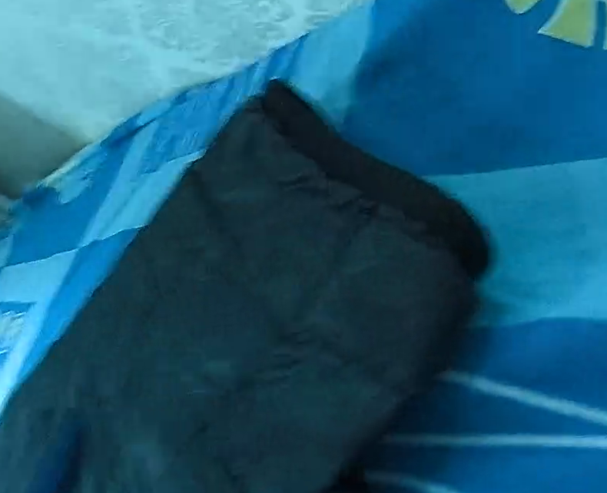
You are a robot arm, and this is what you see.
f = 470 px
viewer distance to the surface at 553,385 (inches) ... 3.4
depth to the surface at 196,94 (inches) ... 11.7
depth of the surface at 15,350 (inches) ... 11.6
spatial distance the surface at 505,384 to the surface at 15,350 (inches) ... 12.9
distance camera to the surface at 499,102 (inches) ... 5.3
